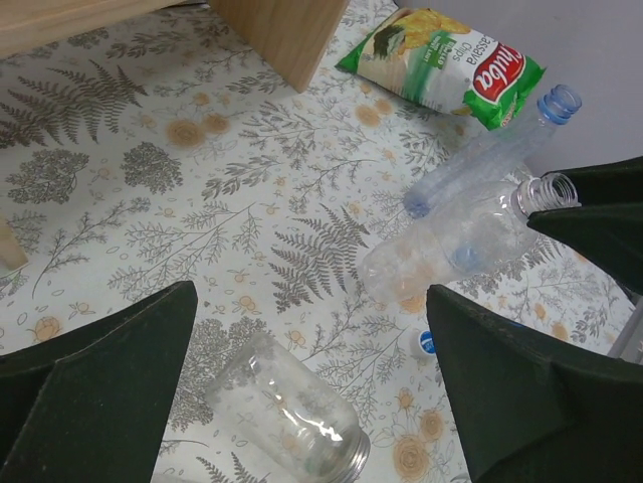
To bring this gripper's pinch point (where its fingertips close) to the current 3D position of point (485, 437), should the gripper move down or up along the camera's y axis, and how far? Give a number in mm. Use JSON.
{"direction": "down", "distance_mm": 30}

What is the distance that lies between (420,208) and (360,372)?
22.8 cm

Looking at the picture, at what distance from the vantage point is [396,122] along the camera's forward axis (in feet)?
1.917

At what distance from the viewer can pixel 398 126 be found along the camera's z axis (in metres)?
0.582

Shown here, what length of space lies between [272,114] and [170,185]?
16.9cm

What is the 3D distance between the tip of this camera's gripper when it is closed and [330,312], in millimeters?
271

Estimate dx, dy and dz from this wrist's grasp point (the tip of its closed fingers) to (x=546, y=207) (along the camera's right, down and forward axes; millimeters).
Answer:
(149, -42, 98)

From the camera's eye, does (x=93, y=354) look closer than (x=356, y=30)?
Yes

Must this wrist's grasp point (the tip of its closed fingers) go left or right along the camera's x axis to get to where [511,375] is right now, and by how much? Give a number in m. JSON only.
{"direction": "right", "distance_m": 0.045}

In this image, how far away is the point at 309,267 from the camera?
428 millimetres

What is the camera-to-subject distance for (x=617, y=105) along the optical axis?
1.922ft

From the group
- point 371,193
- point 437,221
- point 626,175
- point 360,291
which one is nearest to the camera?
point 626,175

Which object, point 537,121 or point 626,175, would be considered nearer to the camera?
point 626,175

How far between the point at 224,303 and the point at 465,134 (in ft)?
1.593

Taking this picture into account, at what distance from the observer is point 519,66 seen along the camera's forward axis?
0.549 metres

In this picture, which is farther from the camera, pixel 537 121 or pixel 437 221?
pixel 537 121

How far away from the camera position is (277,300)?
0.398 metres

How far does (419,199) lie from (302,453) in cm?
33.3

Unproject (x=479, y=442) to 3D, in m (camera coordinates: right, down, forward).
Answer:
(0.043, 0.051, 0.102)

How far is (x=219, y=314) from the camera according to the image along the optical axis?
0.370 m

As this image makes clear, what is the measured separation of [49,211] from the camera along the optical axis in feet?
1.147

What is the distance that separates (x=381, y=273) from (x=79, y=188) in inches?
11.66

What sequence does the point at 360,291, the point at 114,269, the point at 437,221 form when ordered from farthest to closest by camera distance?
1. the point at 360,291
2. the point at 114,269
3. the point at 437,221

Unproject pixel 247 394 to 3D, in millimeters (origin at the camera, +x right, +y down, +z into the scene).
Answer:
(-56, 126, 331)

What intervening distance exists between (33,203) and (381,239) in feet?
1.179

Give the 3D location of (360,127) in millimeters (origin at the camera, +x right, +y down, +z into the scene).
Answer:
(65, -164, 550)

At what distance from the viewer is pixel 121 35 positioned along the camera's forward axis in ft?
1.506
